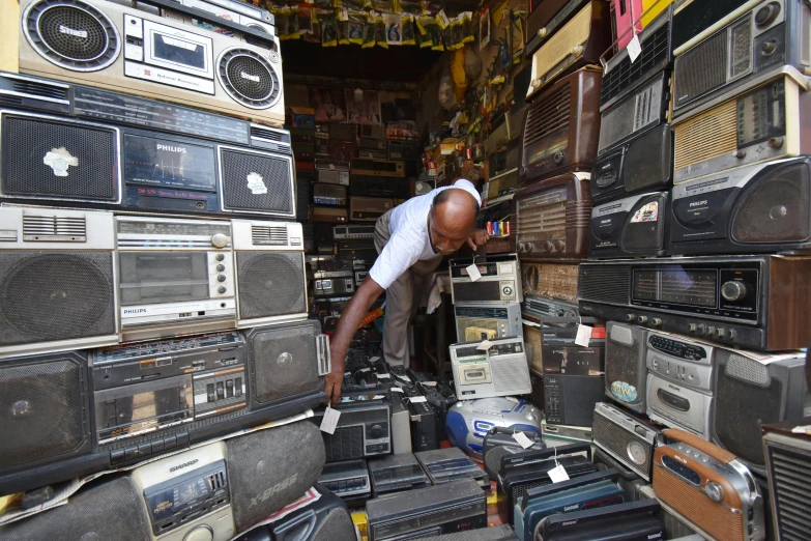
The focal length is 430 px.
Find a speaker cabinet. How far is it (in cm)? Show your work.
Location: (626, 365)
Edge pixels: (621, 323), (631, 408)
Size in pixels = √((631 - 621)² + (408 - 323)²) = 86 px
True size ≈ 23.3 cm
Depth = focal length · true size / size in pixels = 430 · 23.3 / 86 = 116.5 cm
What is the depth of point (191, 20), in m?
1.048
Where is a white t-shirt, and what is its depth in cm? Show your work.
Location: (410, 235)
Edge pixels: (375, 281), (461, 179)
Size in pixels = √((461 - 375)² + (281 - 179)²) = 133 px
True size ≈ 51.3 cm
Depth = focal length · true size / size in pixels = 430 · 51.3 / 133 = 165.9 cm
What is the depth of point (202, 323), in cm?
98.5
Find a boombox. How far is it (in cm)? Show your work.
Location: (428, 511)
Edge pixels: (369, 521), (486, 502)
Size in pixels = √((486 - 369)² + (521 - 502)²) = 119 px
True size ≈ 30.4 cm
Depth = focal length · true size / size in pixels = 430 · 30.4 / 119 = 109.8 cm
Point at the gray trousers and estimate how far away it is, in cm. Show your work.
Location: (402, 297)
Edge pixels: (389, 210), (400, 364)
Size in pixels = √((400 - 389)² + (364 - 210)²) = 154 px
True size ≈ 78.5 cm
Depth = focal length · true size / size in pixels = 430 · 78.5 / 154 = 219.2 cm
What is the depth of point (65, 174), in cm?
86.4
